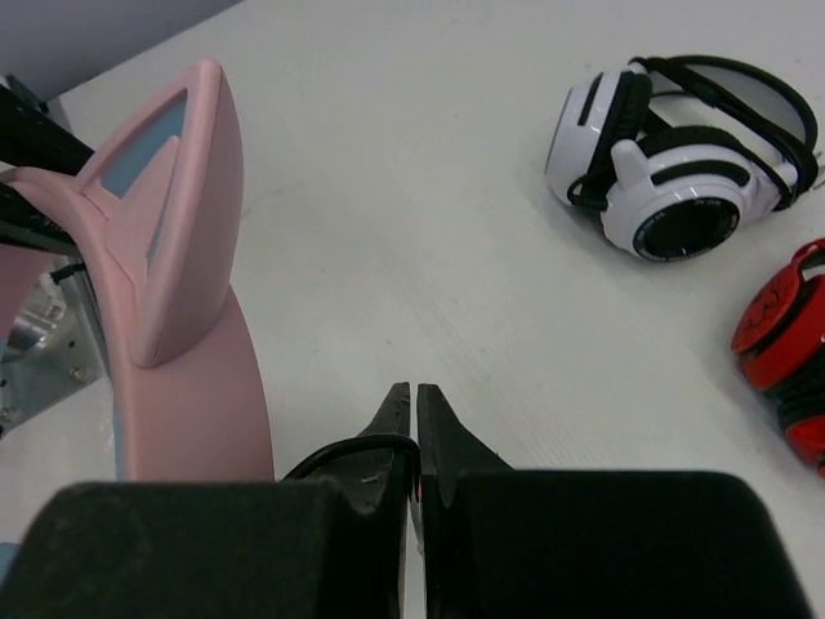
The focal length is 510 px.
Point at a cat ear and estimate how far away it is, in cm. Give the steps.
Pixel: (164, 179)
Opposite edges: (142, 109), (214, 322)
Span in the image = sqrt((214 - 142)^2 + (322 - 109)^2) = 225 px
Physical span ≈ 4.2 cm
Distance = focal length * physical span / span in the image = 510 * 4.2 / 225 = 9.5 cm
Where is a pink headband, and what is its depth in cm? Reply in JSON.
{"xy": [150, 212], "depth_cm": 9.2}
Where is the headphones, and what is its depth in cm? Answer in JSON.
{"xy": [668, 190], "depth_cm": 31.2}
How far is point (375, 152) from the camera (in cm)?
45.5
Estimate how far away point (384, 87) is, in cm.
48.3
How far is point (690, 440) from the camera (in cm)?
33.5
